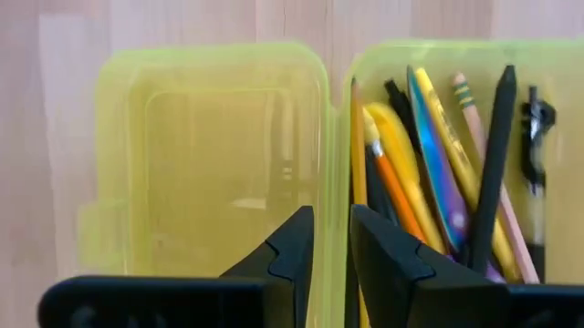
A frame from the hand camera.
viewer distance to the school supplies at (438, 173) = 17.6 centimetres.
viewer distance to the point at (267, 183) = 19.0 centimetres.
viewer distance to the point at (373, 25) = 18.3 centimetres.
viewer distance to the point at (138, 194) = 19.6 centimetres.
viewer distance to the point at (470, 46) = 18.1 centimetres.
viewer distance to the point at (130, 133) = 19.4 centimetres.
